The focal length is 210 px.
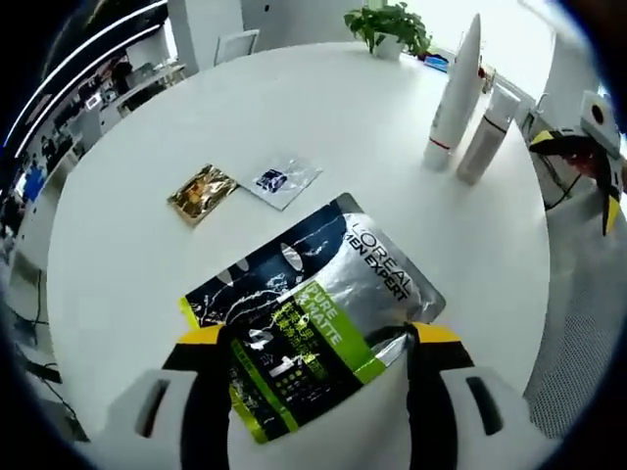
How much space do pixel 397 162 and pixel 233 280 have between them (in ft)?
0.643

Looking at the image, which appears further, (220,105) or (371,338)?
(220,105)

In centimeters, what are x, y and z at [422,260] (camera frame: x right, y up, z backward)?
(8.1, -2.0, -14.4)

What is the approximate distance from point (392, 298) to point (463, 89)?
7.36 inches

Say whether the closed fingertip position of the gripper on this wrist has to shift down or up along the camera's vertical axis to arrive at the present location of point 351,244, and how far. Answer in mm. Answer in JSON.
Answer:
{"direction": "up", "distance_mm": 43}

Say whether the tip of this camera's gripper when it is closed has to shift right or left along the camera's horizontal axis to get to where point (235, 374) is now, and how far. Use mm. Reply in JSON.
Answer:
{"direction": "left", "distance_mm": 47}

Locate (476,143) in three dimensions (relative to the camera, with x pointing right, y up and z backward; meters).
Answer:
(0.166, 0.095, -0.153)

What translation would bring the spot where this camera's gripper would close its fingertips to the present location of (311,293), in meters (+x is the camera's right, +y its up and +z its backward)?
(-0.002, 0.013, -0.005)

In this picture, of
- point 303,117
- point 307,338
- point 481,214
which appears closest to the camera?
point 307,338

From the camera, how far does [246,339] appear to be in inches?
4.37

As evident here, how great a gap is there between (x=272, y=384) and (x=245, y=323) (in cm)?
4.2

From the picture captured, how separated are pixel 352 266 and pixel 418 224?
0.240 ft

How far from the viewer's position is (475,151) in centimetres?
15.8

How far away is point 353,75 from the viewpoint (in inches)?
15.18

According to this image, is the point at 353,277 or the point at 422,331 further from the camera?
the point at 353,277

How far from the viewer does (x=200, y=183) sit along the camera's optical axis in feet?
0.620

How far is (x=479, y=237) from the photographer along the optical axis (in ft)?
0.508

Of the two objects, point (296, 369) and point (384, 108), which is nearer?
point (296, 369)

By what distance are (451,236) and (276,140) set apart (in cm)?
21.2

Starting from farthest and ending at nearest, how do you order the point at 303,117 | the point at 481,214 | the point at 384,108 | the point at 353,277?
1. the point at 384,108
2. the point at 303,117
3. the point at 481,214
4. the point at 353,277

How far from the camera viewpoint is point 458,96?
120 millimetres

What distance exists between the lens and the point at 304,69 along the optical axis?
1.389ft

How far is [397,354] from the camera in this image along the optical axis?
0.109 m

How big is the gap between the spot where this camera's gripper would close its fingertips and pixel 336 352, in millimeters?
29

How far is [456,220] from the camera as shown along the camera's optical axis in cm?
16.4

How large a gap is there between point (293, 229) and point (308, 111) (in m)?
0.208

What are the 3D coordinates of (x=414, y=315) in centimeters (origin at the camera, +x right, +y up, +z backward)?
(6.6, -5.5, -12.1)
